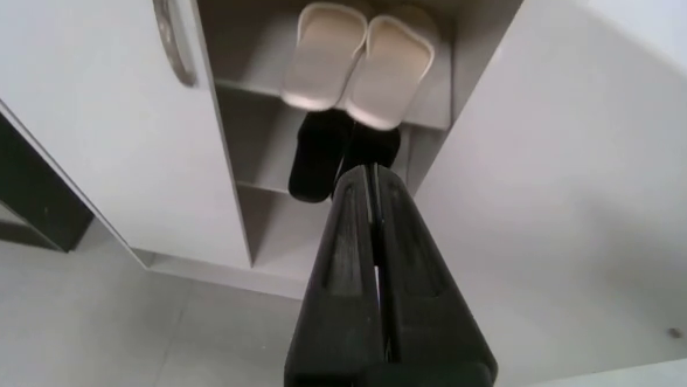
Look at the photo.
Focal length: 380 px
1. If I'm looking through this camera, how far away is the spot at pixel (x=411, y=113)? I need it in cm. Answer in JSON.
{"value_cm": 47.8}
2. So is the spot at pixel (x=311, y=164) further from the camera than 42cm, would you say? Answer in JSON.
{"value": true}
3. I need the actual distance from the spot at pixel (x=411, y=113) to the spot at pixel (x=249, y=198), not the on-screen one. I need it in cm. Answer in JSON.
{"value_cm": 54.9}
4. What's the camera's distance to the spot at pixel (x=395, y=109)? I need it in cm. Answer in JSON.
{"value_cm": 46.6}
5. Please identify which of the spot at pixel (x=249, y=198) and the spot at pixel (x=248, y=73) is nearest the camera. Answer in JSON.
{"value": "spot at pixel (x=248, y=73)"}
6. Please report the distance between the lens and the spot at pixel (x=256, y=258). I need it in cm. Answer in JSON.
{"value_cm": 84.5}
